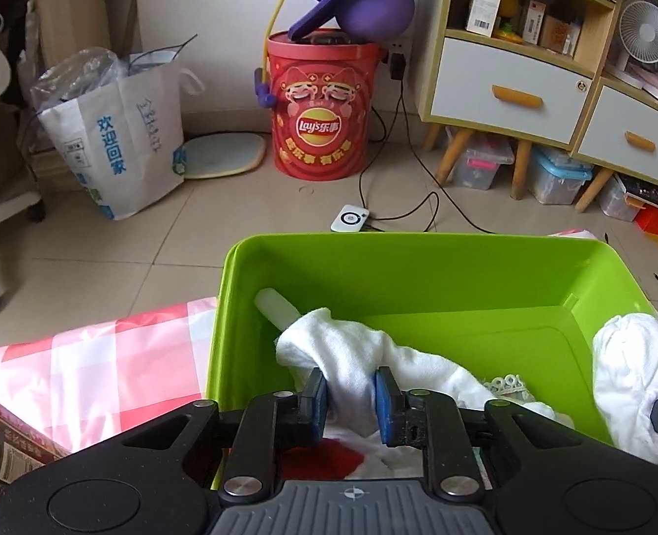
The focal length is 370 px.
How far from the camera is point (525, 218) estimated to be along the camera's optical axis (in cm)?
84.7

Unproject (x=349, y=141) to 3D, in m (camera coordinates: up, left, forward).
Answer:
(0.305, -0.045, 0.854)

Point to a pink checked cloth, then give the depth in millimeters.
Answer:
[108, 354], 205 millimeters

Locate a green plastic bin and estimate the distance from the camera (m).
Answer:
[403,243], 0.199 m

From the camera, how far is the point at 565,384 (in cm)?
19.9

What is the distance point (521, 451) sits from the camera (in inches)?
2.43

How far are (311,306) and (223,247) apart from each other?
567 mm

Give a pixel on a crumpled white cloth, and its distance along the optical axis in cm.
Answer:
[354,348], 14.4 cm

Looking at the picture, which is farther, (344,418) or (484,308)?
(484,308)

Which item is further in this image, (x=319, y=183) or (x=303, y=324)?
(x=319, y=183)

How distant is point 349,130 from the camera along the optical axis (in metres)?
0.83

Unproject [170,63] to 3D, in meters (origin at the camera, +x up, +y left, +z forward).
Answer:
(0.473, 0.369, 0.699)

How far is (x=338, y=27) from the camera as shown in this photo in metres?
0.73

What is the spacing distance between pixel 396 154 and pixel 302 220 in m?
0.38

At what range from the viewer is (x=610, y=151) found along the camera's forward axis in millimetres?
707

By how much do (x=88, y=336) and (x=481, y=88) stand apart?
2.596 ft

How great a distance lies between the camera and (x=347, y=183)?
2.963 feet

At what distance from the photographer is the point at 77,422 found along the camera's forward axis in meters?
0.17

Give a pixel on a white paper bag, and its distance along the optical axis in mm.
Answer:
(118, 138), 694 mm

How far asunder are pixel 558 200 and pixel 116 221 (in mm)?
1188
